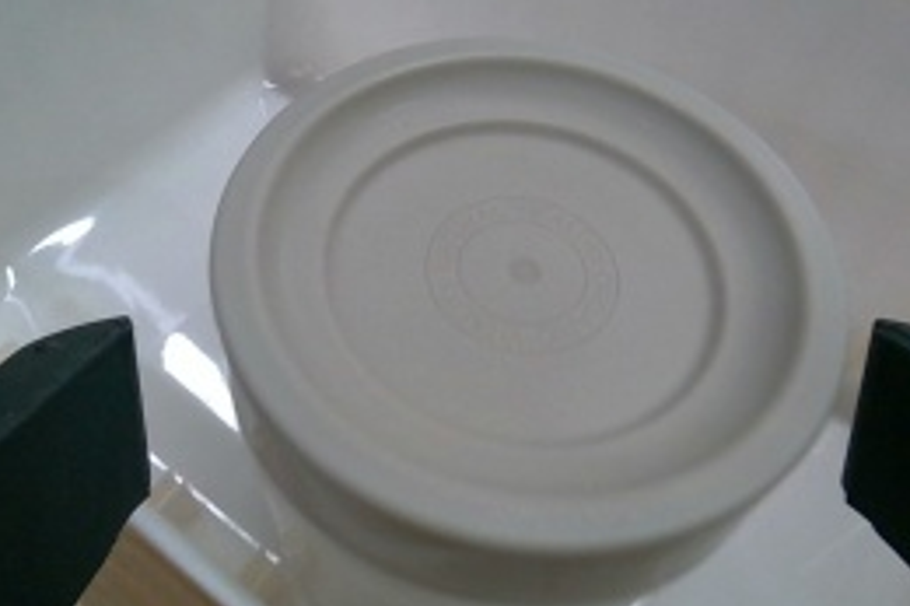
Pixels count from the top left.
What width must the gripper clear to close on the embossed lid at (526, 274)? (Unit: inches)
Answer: roughly 3.0 in
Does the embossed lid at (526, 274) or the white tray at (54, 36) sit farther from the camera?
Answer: the white tray
